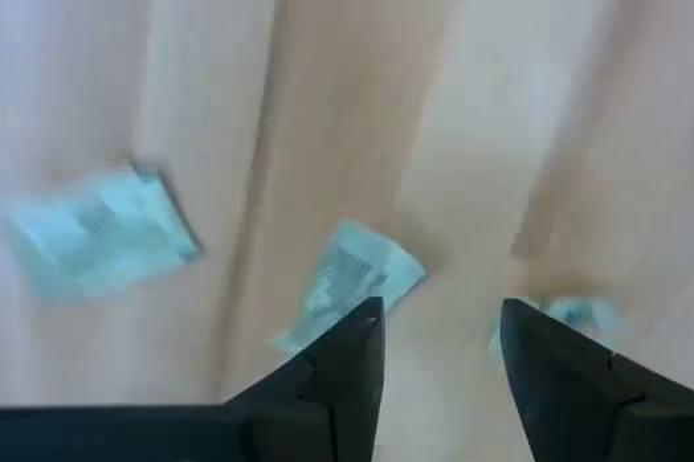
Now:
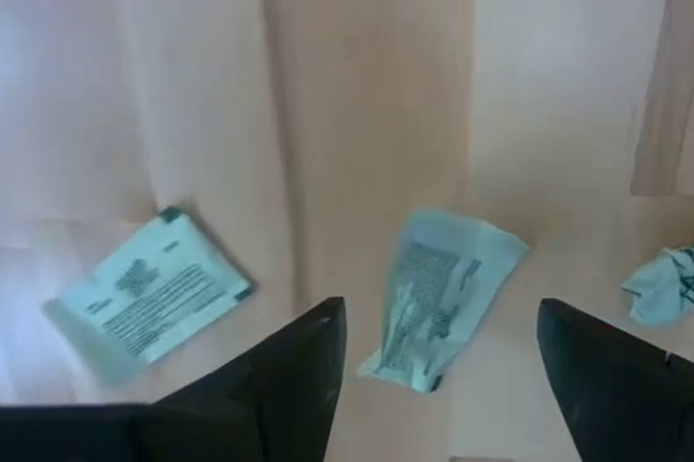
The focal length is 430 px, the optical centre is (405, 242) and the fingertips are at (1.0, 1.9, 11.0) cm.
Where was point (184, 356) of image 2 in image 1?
[125, 298]
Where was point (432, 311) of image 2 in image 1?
[341, 305]
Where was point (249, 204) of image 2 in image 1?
[213, 181]
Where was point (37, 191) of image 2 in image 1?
[30, 123]
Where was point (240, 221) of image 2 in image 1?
[202, 193]
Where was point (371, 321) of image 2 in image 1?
[290, 300]
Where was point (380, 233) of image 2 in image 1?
[314, 233]
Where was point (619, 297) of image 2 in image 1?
[485, 327]
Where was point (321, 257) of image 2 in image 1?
[263, 240]
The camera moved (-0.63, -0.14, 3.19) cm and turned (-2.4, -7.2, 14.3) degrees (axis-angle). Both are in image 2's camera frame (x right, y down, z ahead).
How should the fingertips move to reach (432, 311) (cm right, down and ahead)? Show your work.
Match in image 1: (341, 305)
Lens distortion: small
With the camera's turn undone = (341, 305) rotated by (2.4, 7.2, -14.3) degrees = (410, 293)
Disparity in x = 410 - 432 = -22 px
Pixels from centre = 410 - 405 = 5 px
Depth = (focal length × move right - pixels from centre × move ahead) / disparity = (430 × (-0.63) - 5 × 3.19) / (-22) = (-270.9 - 15.95) / (-22) = -286.85 / (-22) = 13.0 cm
Right of the camera = (x - centre x) × depth / focal length = (432 - 405) × 13.0 / 430 = 0.8 cm
Down from the camera = (y - centre y) × depth / focal length = (311 - 242) × 13.0 / 430 = 2.1 cm
From the fingertips = (right, down, depth) - fingertips = (0.8, 2.1, 13.0) - (1.0, 1.9, 11.0) = (-0.2, 0.2, 2.0) cm
Between the fingers? no
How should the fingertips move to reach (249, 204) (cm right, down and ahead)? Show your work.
Match in image 1: (213, 181)
Lens distortion: small, but the parallax is too slight for a reliable depth
Estimated depth ≈ 12.1 cm
Right of the camera = (x - centre x) × depth / focal length = (249 - 405) × 12.1 / 430 = -4.4 cm
Down from the camera = (y - centre y) × depth / focal length = (204 - 242) × 12.1 / 430 = -1.1 cm
From the fingertips = (right, down, depth) - fingertips = (-4.4, -1.1, 12.1) - (1.0, 1.9, 11.0) = (-5.4, -3.0, 1.1) cm
Between the fingers? no
